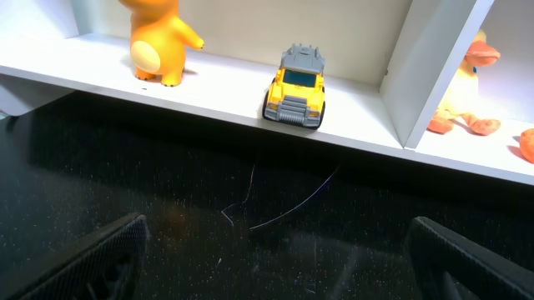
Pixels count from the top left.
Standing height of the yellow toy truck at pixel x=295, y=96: 7.0 centimeters.
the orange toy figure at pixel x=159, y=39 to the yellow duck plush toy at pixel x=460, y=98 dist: 36.4 centimeters.
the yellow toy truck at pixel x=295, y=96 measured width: 5.1 centimeters.
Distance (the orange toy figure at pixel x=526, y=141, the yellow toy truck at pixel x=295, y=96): 26.5 centimeters.
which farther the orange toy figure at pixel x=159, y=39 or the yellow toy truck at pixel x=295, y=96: The orange toy figure.
